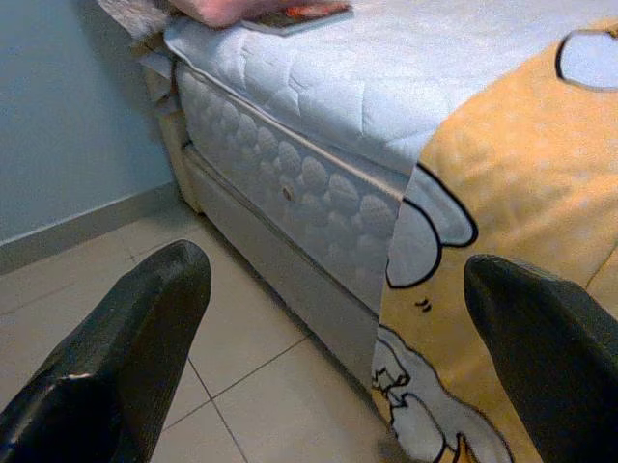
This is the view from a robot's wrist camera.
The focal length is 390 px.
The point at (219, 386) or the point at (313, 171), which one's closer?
point at (313, 171)
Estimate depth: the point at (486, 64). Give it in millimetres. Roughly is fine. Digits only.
501
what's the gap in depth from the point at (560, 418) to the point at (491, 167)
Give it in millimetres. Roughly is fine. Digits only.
273
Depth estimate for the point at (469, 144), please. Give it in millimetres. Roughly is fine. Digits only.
370
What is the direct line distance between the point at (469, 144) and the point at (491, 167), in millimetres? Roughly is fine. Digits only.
38
